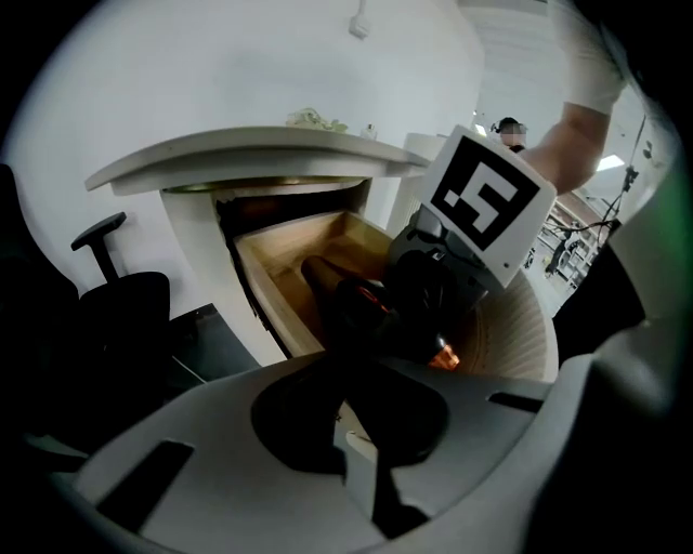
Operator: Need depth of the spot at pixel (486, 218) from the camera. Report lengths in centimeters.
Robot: It's roughly 7.6 cm from the lens.
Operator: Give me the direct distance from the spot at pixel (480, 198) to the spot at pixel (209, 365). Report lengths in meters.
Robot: They're about 1.475 m apart.
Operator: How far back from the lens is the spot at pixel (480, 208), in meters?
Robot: The depth is 0.077 m.
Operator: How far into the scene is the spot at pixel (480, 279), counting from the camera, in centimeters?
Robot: It's 11.5 cm away.
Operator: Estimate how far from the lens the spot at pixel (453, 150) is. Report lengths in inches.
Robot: It's about 2.9 in away.
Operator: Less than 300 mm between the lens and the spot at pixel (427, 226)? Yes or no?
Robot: yes
